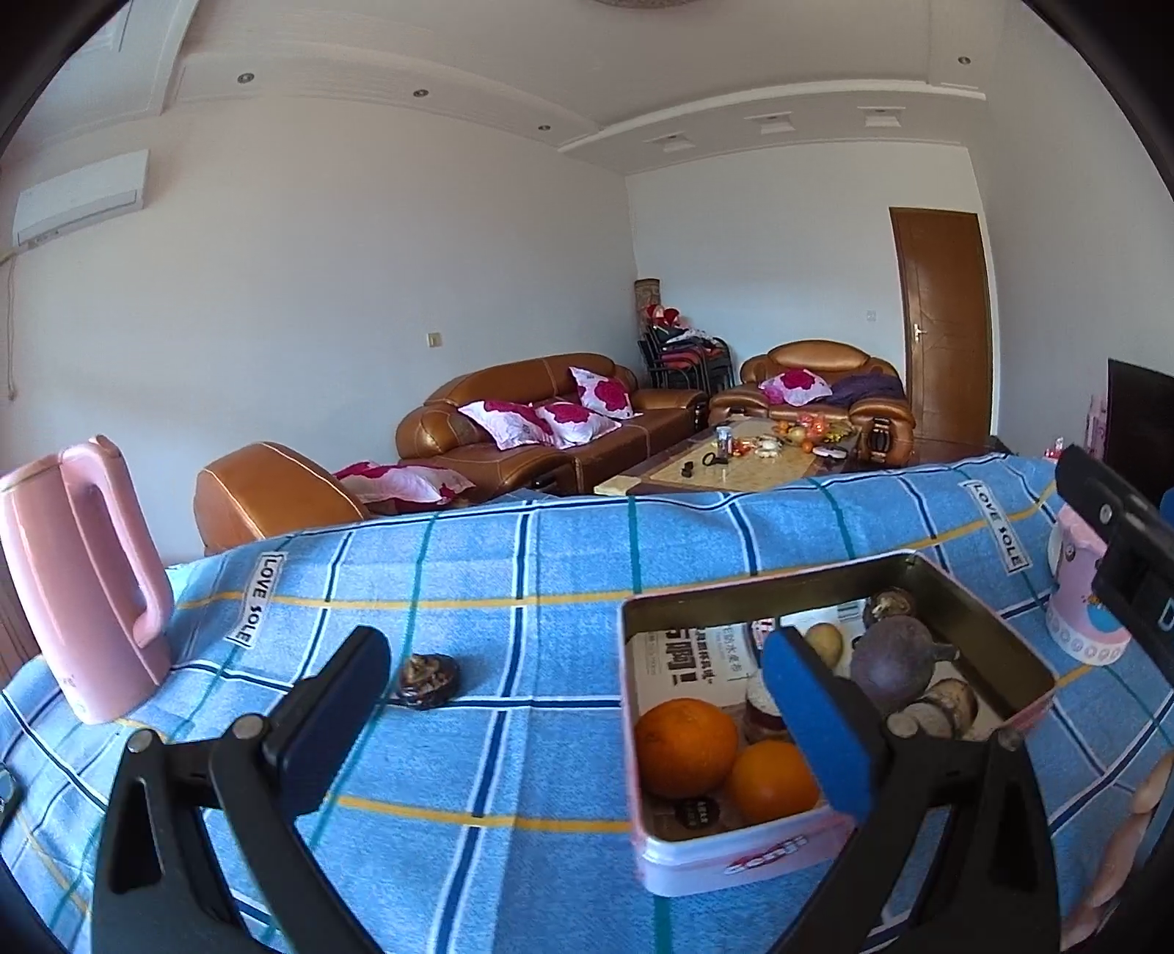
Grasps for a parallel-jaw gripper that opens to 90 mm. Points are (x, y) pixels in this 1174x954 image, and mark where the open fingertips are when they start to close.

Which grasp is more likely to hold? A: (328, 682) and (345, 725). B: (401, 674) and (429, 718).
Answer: B

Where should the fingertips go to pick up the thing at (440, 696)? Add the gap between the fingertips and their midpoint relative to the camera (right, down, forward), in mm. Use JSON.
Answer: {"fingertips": [[386, 716], [475, 658]], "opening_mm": 70, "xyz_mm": [-84, 110, 242]}

